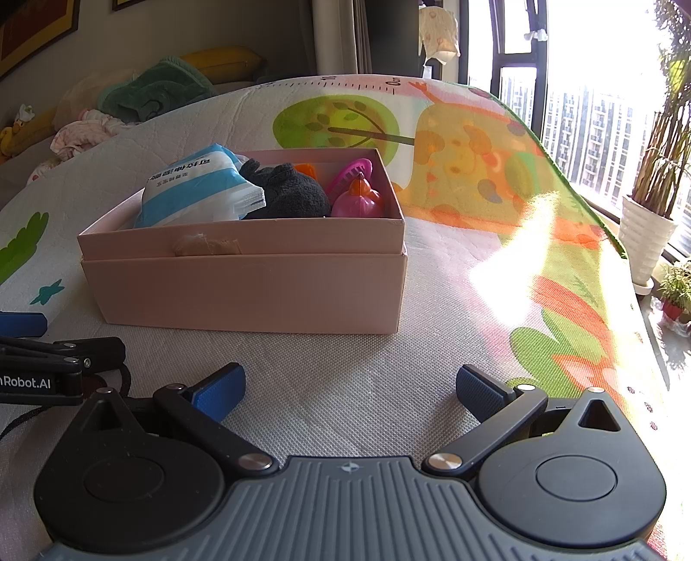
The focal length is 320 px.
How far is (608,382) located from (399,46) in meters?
1.02

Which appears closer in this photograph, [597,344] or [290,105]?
[597,344]

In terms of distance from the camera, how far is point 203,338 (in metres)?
0.18

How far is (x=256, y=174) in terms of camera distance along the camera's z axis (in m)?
0.22

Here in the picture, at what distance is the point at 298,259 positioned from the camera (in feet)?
0.50

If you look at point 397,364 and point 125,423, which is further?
point 397,364

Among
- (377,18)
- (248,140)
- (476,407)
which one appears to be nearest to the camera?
(476,407)

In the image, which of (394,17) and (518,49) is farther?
(518,49)

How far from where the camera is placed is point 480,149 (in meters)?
0.39

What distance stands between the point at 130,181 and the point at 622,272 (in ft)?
2.17

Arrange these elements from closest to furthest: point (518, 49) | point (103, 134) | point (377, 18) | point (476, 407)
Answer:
point (476, 407) → point (103, 134) → point (377, 18) → point (518, 49)

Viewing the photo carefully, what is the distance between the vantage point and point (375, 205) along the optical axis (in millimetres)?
187

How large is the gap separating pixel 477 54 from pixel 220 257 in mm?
3595

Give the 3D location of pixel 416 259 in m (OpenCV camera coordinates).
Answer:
(0.055, -0.026, 0.261)

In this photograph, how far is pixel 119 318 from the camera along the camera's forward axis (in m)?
0.18

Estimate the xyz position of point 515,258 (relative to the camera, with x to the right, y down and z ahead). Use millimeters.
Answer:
(171, -33, 302)

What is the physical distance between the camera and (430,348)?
0.17 m

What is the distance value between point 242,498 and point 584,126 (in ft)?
8.55

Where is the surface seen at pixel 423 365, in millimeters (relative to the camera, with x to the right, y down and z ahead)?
(38, 39, 162)

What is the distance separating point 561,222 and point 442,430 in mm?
372

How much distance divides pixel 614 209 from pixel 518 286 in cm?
209.3

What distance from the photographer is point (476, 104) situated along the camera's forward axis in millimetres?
415

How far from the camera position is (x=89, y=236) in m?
0.14
